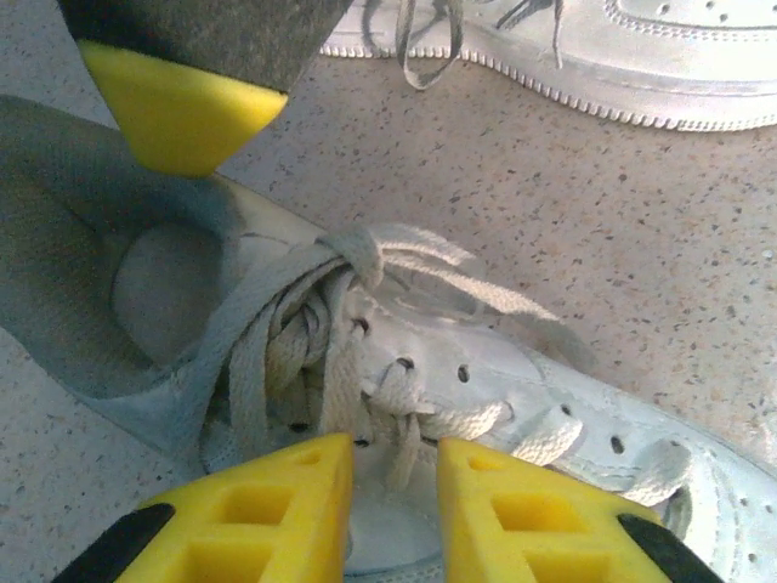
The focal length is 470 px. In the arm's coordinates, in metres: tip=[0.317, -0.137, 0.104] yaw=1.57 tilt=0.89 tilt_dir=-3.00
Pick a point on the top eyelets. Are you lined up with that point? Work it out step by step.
Top eyelets: at (361, 327)
Spot straight below the gripper: (395, 464)
Error right in the image: about -0.004 m
Error up in the image: about 0.025 m
Image right, in the arm's axes = (cos(yaw), sin(yaw)) = (cos(1.57), sin(1.57)) = (0.001, 1.000)
Image up, in the arm's axes = (-sin(yaw), cos(yaw)) = (-1.000, 0.001)
Move = error right * image right + error up * image up = -0.004 * (0.001, 1.000) + 0.025 * (-1.000, 0.001) = (-0.025, -0.004) m
Goal = tip + move = (0.317, -0.137) + (-0.025, -0.004) = (0.292, -0.141) m
Distance to move = sqrt((-0.025)^2 + (-0.004)^2) = 0.025 m
Lined up (within 0.02 m)? 0.025 >= 0.02, so no
